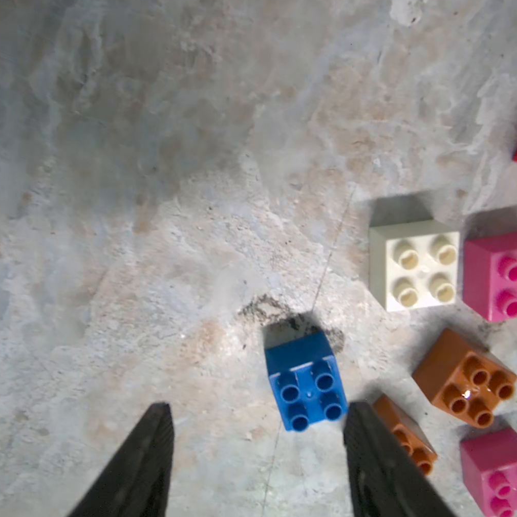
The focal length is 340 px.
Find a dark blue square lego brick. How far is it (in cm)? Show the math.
Pixel: (302, 367)
Opposite edges: (273, 393), (338, 372)
Apparent span = sqrt((338 - 273)^2 + (393 - 372)^2) = 68 px
Actual span ≈ 3.1 cm
Distance = focal length * actual span / apparent span = 340 * 3.1 / 68 = 15.5 cm
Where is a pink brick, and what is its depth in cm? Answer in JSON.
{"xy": [514, 265], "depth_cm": 15.1}
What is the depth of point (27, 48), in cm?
13.8
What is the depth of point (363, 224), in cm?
16.2
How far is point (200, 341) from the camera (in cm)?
17.3
